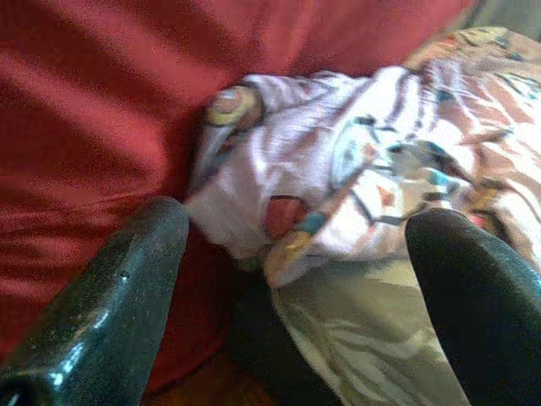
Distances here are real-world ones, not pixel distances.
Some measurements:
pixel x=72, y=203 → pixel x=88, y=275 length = 27 cm.
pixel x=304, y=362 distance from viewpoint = 48 cm.
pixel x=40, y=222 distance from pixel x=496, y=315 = 33 cm.
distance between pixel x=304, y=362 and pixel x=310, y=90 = 37 cm.
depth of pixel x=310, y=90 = 45 cm.
